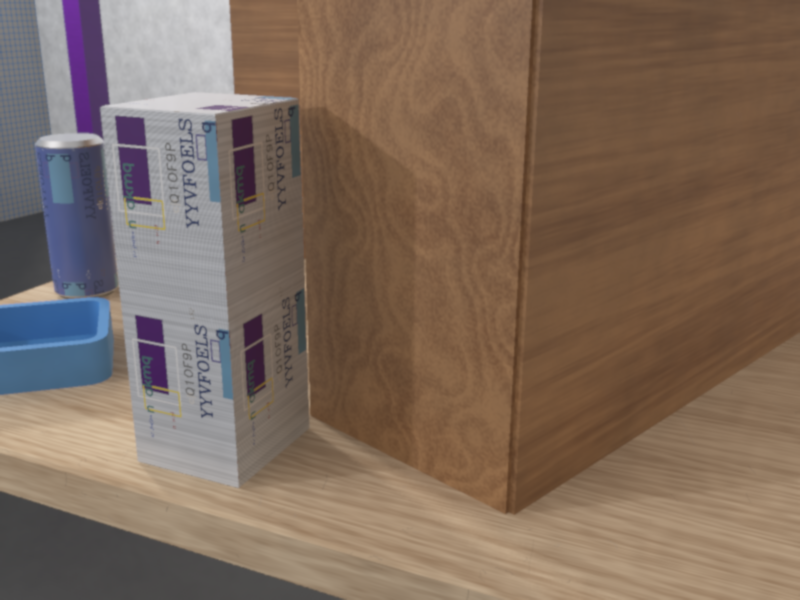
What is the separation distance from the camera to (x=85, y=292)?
28.86 inches

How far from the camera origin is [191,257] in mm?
424

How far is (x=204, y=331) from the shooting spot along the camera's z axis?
1.426ft

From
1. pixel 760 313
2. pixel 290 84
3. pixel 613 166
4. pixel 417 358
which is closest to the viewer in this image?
pixel 613 166

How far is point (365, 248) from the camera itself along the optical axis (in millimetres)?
465

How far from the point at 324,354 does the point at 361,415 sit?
0.140 ft

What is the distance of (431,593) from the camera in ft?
1.293

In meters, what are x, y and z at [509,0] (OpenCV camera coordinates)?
(0.046, -0.125, 0.364)

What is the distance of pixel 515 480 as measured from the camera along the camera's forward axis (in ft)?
1.411

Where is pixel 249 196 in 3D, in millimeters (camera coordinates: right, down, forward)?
(-74, -51, 428)

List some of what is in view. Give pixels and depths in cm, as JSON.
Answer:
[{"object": "can", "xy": [77, 215], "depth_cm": 71.2}]

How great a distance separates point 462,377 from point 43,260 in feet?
11.980

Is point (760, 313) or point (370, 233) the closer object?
point (370, 233)

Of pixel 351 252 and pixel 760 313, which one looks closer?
pixel 351 252

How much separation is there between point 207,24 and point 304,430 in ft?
11.954

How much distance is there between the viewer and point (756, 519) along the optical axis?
17.07 inches

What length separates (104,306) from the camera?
636 millimetres

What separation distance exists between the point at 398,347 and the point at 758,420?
237mm
